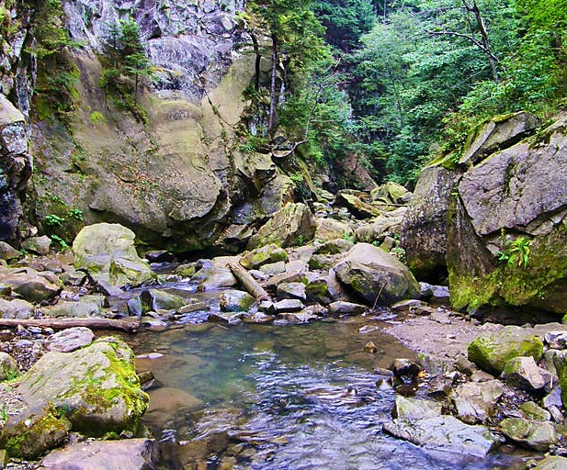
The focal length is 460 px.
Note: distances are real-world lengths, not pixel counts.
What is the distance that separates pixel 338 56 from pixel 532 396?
106ft

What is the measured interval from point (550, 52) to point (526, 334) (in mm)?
7624

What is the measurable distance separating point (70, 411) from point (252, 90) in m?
20.1

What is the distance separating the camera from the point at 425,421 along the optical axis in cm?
532

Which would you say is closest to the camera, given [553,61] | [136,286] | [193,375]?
[193,375]

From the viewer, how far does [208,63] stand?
872 inches

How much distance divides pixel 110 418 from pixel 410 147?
1009 inches

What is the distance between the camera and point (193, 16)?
22651 millimetres

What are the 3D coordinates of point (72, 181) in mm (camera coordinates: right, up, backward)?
(-7432, 1897, -16453)

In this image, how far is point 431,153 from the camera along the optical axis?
21670mm

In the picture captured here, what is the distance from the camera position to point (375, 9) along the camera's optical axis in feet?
139

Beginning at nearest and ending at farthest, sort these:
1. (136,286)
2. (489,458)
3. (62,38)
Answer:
(489,458)
(136,286)
(62,38)

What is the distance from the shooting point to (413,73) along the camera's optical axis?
20.8 metres

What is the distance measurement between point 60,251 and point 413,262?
420 inches

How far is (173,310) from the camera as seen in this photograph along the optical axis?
10848mm

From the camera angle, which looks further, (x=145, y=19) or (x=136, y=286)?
(x=145, y=19)

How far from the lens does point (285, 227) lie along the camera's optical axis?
17711 millimetres

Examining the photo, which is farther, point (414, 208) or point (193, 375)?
point (414, 208)

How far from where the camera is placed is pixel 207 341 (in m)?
8.97

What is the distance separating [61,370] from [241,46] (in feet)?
68.1

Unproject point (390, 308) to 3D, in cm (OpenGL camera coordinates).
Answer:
(251, -173, -1067)

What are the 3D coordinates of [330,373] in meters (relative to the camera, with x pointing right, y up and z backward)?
(0.76, -2.21, -7.32)

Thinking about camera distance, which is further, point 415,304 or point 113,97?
point 113,97
